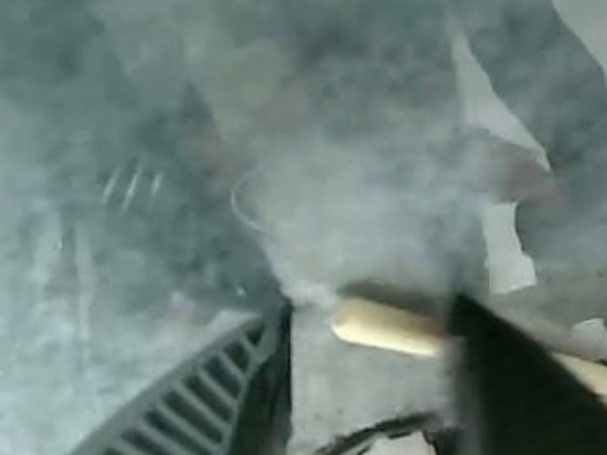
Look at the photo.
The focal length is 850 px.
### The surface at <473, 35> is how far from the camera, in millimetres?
Close to 79 millimetres.

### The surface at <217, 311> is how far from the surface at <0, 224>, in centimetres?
They're about 3.7 centimetres apart.

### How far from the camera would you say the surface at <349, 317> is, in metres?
0.128 metres or so.

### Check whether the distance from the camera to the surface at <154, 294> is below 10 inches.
yes

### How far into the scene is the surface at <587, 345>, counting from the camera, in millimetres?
The surface at <587, 345> sits about 179 millimetres away.

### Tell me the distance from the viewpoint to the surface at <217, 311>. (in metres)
0.117 metres.

